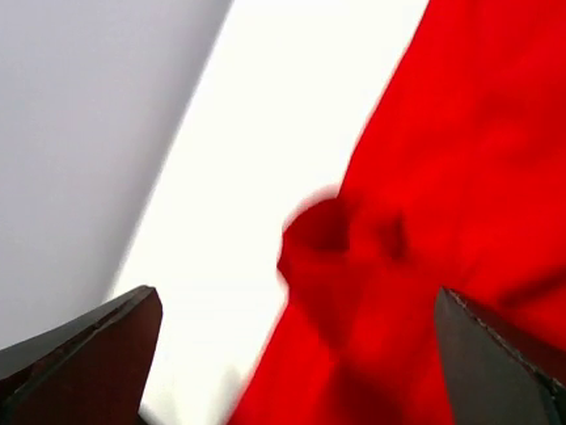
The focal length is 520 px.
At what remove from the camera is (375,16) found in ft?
0.920

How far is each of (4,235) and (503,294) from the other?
1.954 ft

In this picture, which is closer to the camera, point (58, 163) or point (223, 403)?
point (223, 403)

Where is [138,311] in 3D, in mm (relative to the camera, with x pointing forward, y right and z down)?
(133, -37, 26)

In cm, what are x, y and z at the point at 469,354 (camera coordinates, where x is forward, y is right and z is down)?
(11.5, 4.4, 3.3)

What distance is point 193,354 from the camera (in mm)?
365

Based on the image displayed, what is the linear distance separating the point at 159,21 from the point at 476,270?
0.481m

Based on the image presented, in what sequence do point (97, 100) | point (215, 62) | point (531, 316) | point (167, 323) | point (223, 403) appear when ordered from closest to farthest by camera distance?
point (531, 316), point (223, 403), point (167, 323), point (215, 62), point (97, 100)

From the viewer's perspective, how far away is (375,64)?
0.267 m

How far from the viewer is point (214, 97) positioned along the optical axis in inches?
18.95

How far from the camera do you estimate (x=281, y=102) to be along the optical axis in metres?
0.353

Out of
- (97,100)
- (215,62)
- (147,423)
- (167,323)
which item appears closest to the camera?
(147,423)

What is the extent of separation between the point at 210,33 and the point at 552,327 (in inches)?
19.99

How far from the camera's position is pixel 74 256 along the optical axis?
25.32 inches

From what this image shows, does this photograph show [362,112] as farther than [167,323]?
No

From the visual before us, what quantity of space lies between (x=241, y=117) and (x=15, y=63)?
27.0 centimetres

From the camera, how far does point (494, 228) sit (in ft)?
0.536

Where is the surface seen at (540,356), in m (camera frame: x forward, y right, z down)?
(0.090, 0.048, 0.026)

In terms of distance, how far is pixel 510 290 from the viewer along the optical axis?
0.148m

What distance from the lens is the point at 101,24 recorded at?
0.535m

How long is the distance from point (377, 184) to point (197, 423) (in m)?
0.207

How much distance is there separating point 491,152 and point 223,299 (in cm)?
22.0

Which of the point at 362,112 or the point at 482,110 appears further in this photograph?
the point at 362,112
